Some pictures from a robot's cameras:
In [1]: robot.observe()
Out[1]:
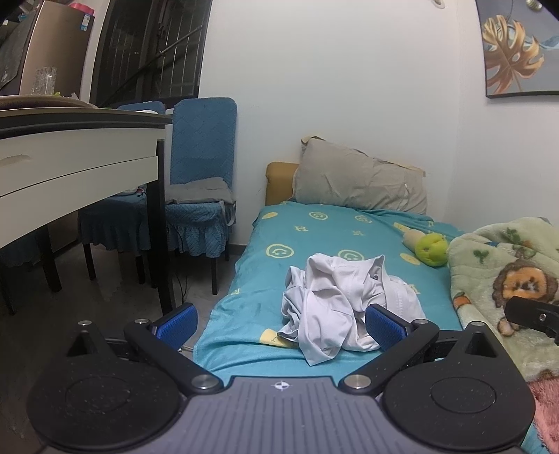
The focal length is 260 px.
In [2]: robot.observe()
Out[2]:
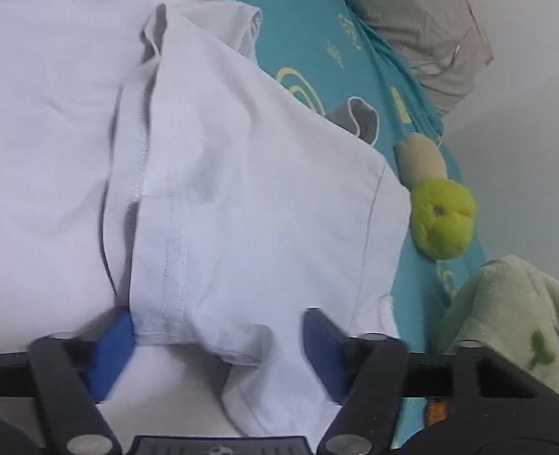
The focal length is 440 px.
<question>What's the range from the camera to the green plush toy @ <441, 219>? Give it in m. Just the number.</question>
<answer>0.559</answer>
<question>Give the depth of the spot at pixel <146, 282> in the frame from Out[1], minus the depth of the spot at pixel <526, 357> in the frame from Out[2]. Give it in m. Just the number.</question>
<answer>0.839</answer>
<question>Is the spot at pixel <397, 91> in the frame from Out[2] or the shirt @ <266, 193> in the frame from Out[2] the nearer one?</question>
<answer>shirt @ <266, 193> in the frame from Out[2]</answer>
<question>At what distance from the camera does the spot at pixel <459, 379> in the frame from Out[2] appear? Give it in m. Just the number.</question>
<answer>0.084</answer>
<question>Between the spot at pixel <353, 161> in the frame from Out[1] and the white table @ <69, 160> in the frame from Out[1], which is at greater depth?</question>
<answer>spot at pixel <353, 161> in the frame from Out[1]</answer>
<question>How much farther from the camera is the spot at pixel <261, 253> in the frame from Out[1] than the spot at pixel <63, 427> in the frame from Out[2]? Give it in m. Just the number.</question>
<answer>0.695</answer>
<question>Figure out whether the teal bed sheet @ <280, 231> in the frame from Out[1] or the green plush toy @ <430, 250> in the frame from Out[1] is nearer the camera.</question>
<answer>green plush toy</answer>
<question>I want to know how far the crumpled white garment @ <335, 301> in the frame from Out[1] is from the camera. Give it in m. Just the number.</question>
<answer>0.447</answer>
